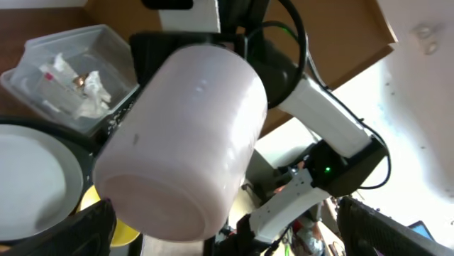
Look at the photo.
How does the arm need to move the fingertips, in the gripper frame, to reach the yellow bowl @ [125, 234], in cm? Left 18.7 cm, down 28.6 cm, forward 22.0 cm
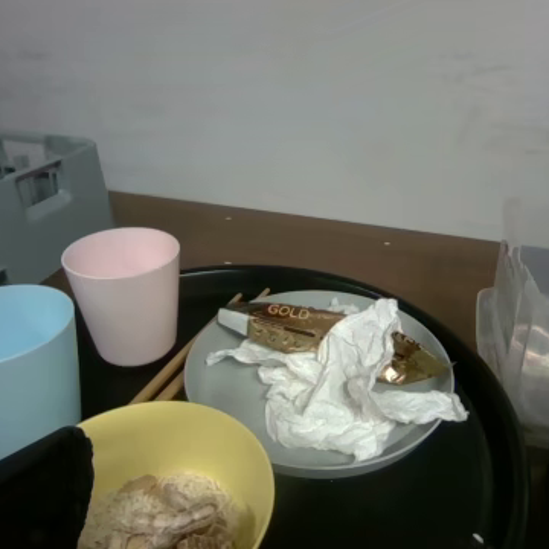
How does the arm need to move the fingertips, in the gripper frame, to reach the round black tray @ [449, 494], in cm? Right 7.0 cm, down 16.1 cm, forward 13.2 cm
